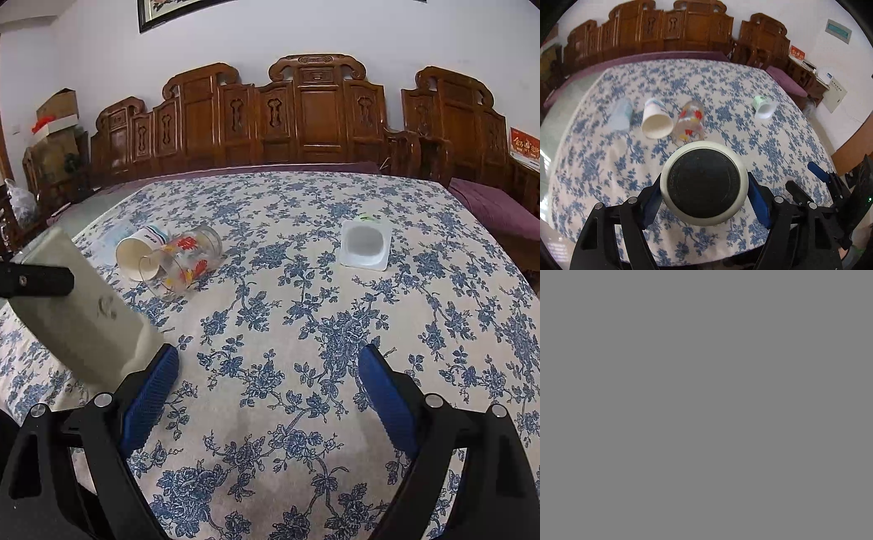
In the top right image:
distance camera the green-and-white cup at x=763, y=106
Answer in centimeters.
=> 34.7 centimeters
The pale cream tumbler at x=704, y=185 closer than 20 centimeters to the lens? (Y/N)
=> Y
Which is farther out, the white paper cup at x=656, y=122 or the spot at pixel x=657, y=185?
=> The white paper cup at x=656, y=122
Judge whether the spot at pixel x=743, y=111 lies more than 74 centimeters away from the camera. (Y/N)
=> N
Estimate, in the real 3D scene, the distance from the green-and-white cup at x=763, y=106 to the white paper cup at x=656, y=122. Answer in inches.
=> 11.8 inches
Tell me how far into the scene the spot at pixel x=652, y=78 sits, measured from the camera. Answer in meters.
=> 0.430 meters
